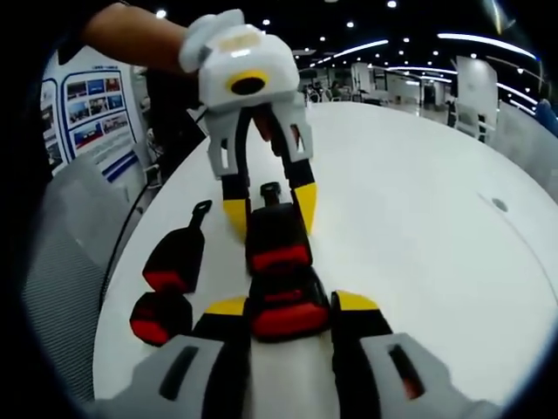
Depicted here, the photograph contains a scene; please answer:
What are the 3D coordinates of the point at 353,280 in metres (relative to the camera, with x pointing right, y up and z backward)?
(0.054, -0.053, -0.132)

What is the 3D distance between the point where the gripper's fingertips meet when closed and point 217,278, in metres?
0.071

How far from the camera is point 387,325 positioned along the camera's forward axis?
0.198 feet

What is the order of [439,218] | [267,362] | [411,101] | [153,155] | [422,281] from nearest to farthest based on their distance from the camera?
1. [267,362]
2. [422,281]
3. [439,218]
4. [153,155]
5. [411,101]

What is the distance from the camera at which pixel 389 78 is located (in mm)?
3940

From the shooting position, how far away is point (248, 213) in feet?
0.557

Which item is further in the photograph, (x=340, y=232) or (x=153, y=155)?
(x=153, y=155)

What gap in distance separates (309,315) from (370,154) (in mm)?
333

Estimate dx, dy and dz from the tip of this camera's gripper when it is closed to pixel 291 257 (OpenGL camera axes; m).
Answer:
(0.001, 0.031, -0.003)

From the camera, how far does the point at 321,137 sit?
0.449 metres

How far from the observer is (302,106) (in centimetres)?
14.4

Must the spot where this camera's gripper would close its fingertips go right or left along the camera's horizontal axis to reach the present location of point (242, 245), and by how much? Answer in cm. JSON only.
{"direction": "left", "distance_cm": 4.7}

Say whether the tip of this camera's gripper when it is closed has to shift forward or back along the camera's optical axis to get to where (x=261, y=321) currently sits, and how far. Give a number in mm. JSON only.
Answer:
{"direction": "back", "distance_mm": 35}

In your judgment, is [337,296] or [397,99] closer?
[337,296]

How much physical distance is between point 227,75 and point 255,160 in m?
0.289

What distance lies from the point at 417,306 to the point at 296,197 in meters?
0.138

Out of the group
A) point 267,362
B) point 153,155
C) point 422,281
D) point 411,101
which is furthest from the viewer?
point 411,101

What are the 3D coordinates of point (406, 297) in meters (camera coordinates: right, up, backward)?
(0.094, -0.064, -0.108)

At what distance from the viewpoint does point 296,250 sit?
0.425 ft

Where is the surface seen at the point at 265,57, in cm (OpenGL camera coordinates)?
(-1.2, 9.9, -8.4)

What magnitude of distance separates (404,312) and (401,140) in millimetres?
444

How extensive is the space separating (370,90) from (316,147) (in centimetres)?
607.4

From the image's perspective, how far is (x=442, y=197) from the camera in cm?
18.9

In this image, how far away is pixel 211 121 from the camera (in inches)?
5.37

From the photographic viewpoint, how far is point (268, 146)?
1.444 feet

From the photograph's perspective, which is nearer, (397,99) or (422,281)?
(422,281)

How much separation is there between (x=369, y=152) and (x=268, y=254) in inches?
12.37
